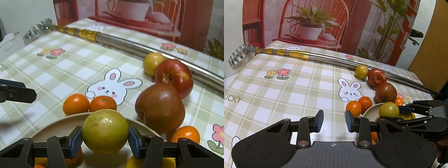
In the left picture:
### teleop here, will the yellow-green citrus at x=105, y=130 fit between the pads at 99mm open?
Yes

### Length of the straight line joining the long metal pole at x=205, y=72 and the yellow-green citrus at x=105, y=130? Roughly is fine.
~255mm

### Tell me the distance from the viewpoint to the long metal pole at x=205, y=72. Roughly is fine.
~262mm

